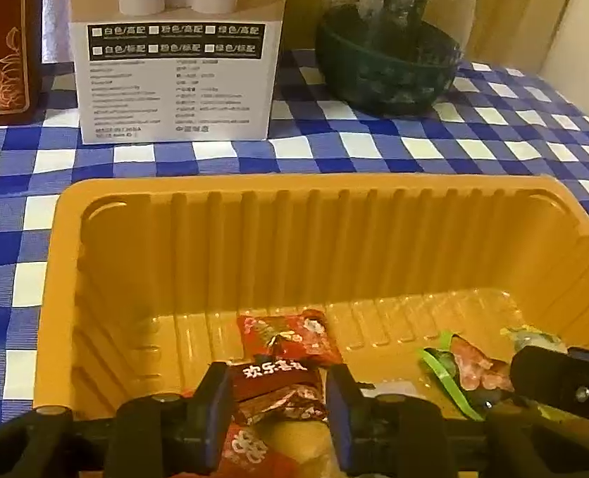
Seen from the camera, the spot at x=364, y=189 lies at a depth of 25.0 cm.
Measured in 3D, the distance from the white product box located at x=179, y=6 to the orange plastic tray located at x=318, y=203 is 15.5 cm.
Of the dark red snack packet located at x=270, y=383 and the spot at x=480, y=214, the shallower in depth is the dark red snack packet located at x=270, y=383.
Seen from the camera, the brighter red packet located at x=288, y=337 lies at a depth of 23.7 cm.
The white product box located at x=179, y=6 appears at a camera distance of 29.2 cm.
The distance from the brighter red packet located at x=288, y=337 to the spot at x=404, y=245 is 8.1 cm.
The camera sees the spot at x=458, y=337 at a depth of 25.4 cm.
